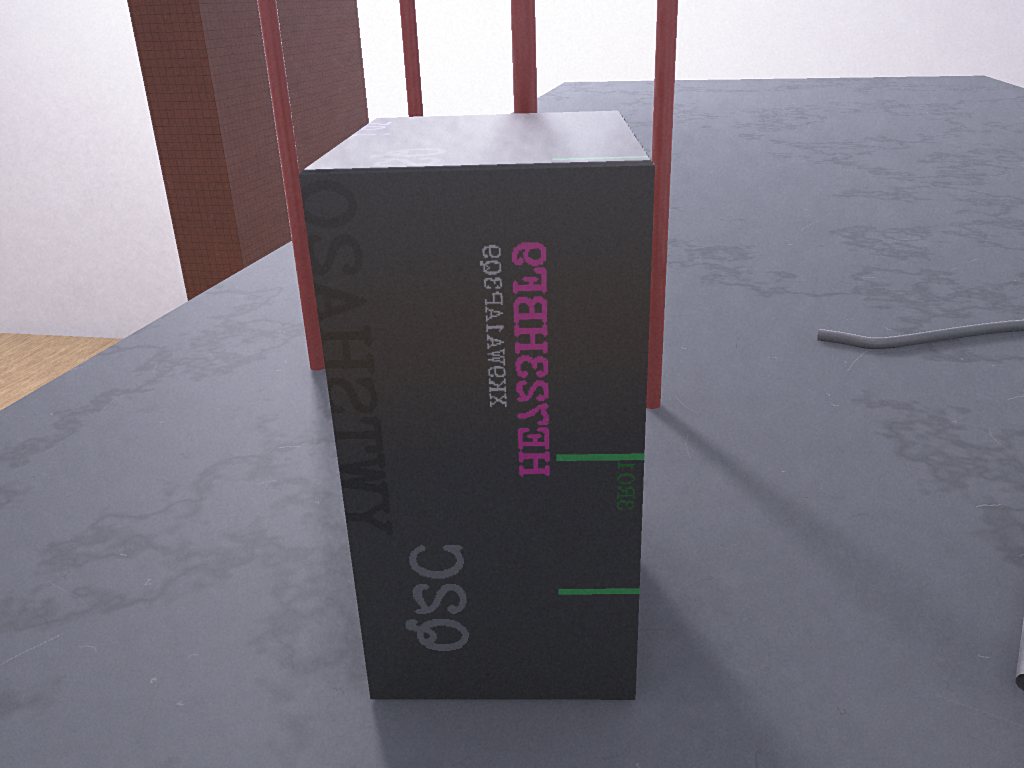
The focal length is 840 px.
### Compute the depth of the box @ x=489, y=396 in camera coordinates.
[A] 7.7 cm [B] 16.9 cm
B

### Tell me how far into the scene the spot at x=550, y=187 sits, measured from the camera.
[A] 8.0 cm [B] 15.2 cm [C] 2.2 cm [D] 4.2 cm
B

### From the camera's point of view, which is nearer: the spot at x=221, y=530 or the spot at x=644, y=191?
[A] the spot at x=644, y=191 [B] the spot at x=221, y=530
A

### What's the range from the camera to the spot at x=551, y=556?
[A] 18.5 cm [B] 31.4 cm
A

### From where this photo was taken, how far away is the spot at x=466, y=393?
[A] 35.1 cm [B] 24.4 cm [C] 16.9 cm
C

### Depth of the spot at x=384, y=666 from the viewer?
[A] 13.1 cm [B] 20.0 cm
B

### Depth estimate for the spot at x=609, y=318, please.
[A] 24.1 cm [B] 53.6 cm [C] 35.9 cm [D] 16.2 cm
D

